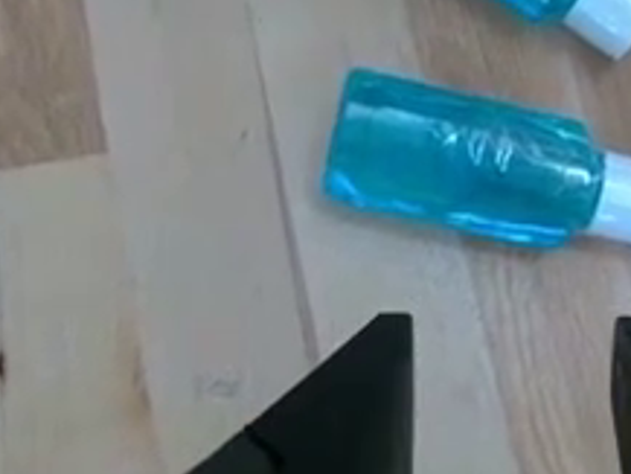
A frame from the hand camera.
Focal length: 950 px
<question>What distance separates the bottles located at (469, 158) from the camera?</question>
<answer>About 23.8 centimeters</answer>
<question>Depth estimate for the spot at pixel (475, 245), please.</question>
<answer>About 25.4 centimeters</answer>
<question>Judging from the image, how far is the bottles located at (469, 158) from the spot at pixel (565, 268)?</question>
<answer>About 4.4 centimeters</answer>
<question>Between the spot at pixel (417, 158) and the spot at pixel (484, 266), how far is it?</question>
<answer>About 3.7 centimeters</answer>
